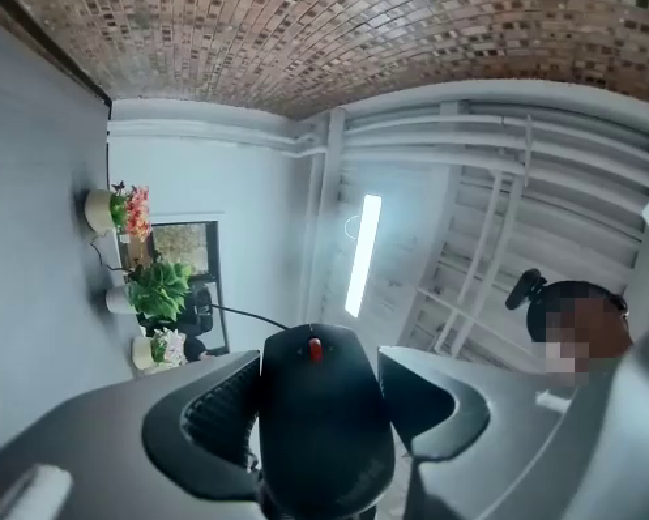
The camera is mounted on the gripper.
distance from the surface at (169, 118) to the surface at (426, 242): 2940 mm
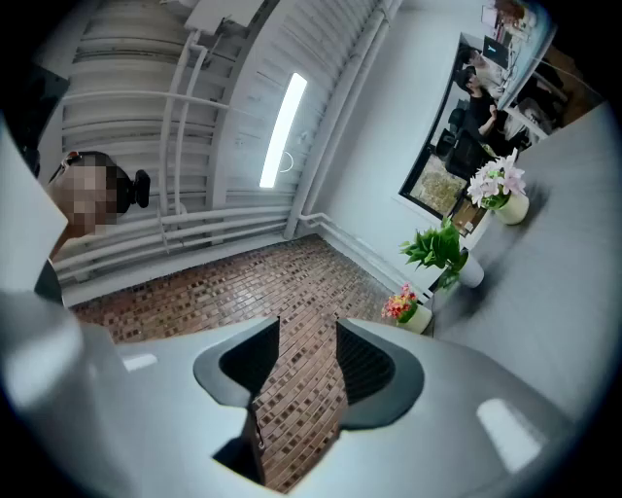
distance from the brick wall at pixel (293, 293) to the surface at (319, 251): 1103 mm
